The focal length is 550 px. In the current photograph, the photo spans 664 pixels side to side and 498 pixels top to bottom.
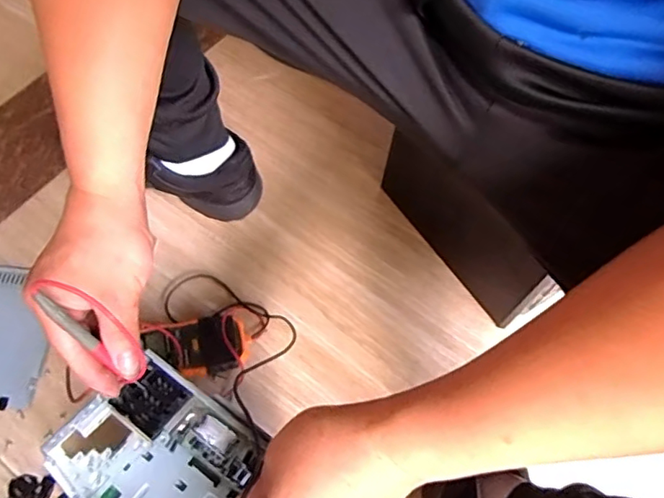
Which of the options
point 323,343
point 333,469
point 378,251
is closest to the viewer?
point 333,469

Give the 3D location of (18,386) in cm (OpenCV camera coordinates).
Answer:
(-33.3, 14.6, 55.9)

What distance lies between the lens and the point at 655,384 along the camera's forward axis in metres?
0.205

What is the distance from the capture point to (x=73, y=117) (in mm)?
324

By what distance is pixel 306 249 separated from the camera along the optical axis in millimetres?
669

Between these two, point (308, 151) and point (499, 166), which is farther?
point (308, 151)

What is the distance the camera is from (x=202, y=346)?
56.7 cm

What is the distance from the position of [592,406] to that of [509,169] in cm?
15.2

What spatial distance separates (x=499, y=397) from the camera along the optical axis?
23.4 centimetres

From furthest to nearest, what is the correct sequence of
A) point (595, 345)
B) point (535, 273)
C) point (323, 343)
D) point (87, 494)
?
point (323, 343) → point (535, 273) → point (87, 494) → point (595, 345)

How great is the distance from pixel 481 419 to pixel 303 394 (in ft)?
1.175

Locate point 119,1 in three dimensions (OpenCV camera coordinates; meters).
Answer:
(-0.118, -0.137, 0.303)

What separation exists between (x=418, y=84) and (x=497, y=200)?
0.084 meters

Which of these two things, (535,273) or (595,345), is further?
(535,273)

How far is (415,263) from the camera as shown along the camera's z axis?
67.1 centimetres

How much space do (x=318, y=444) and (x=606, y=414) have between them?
131 mm

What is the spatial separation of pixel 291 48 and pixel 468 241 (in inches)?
12.25

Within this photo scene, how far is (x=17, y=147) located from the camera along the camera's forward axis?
71.3cm

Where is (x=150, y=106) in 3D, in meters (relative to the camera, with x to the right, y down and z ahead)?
(-0.116, -0.091, 0.349)

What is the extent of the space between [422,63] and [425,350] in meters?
0.359

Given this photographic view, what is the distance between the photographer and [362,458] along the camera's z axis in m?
0.265

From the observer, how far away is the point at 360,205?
27.71 inches

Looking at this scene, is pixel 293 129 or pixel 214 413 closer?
pixel 214 413
